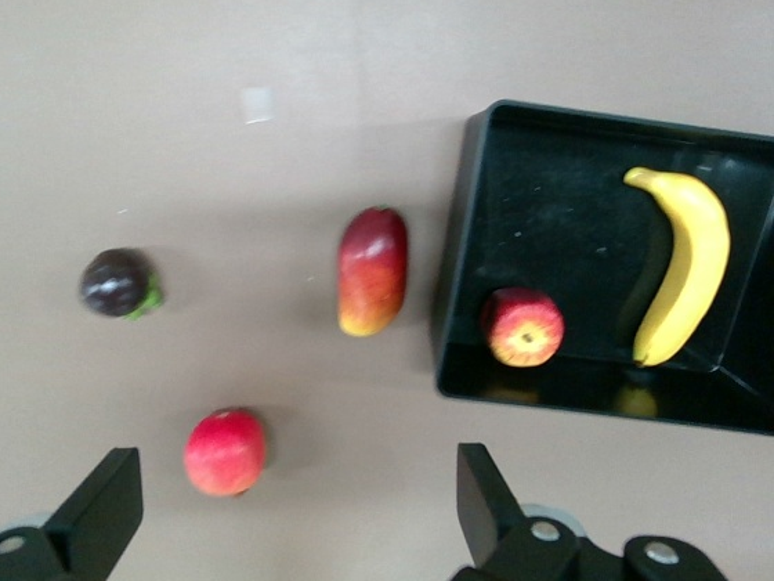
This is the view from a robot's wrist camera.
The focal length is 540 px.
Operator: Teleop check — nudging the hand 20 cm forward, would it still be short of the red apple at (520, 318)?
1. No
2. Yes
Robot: 2
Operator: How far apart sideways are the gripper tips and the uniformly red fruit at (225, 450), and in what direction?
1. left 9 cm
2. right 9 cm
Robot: 1
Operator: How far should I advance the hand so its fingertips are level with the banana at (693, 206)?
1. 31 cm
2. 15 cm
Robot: 1
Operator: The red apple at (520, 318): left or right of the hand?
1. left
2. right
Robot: 2
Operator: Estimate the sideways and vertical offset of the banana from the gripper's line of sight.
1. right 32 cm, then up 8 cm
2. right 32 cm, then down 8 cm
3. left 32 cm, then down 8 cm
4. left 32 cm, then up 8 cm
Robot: 1
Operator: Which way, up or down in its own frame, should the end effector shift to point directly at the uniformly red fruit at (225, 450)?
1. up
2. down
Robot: 2
